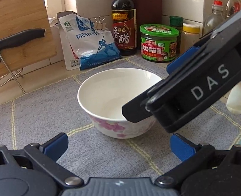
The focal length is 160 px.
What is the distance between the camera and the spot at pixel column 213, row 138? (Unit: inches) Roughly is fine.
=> 7
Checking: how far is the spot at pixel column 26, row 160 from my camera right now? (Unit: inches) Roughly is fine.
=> 3
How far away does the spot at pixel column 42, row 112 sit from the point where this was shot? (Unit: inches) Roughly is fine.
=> 10
